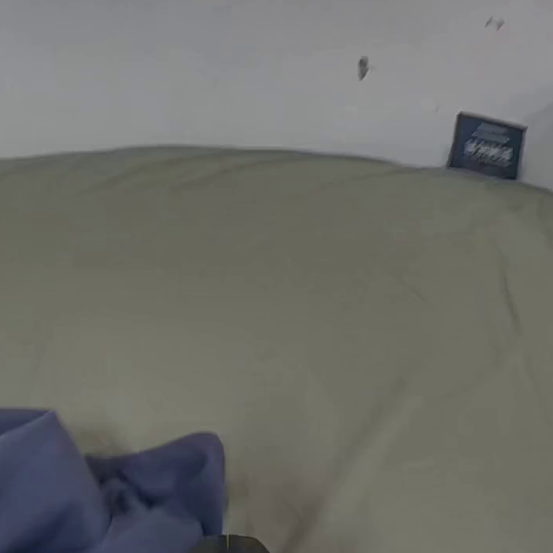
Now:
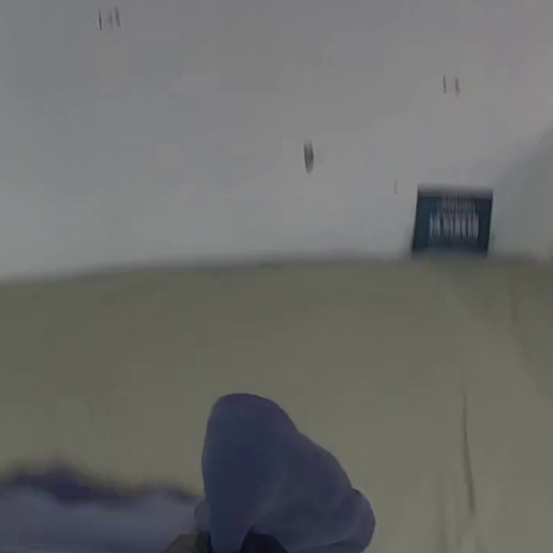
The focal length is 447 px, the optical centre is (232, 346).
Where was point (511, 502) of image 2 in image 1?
[549, 331]
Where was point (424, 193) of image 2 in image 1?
[463, 117]
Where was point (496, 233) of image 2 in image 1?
[526, 165]
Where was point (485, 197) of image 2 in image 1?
[518, 129]
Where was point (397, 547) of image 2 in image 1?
[454, 341]
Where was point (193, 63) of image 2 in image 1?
out of view
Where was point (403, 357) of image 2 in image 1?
[445, 226]
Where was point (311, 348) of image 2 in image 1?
[362, 209]
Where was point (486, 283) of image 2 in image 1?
[515, 197]
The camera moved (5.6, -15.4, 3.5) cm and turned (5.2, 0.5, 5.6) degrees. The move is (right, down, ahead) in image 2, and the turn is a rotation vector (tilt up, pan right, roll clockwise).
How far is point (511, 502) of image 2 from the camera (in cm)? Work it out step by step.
Match in image 1: (549, 331)
Lens distortion: too large to triangulate
Estimated depth ≈ 34.3 cm
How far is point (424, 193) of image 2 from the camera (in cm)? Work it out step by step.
Match in image 1: (463, 117)
Lens distortion: too large to triangulate
Estimated depth ≈ 79.4 cm
